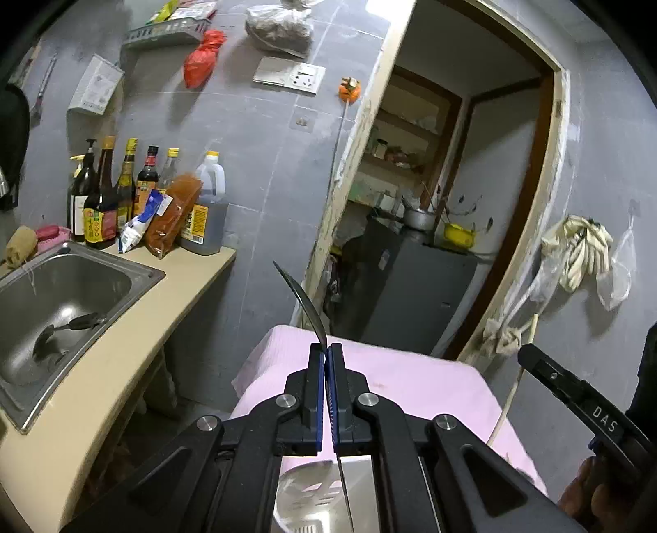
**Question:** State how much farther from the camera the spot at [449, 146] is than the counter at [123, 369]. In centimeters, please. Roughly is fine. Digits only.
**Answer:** 135

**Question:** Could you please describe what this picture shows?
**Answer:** A black gripper holds a long metal utensil in a grey-tiled kitchen with a sink, bottles on a counter and a pink-covered surface.

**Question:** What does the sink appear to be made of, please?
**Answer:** Stainless steel

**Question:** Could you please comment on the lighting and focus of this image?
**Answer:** The scene is fairly well lit and mostly in focus, though the area through the opening is dimmer.

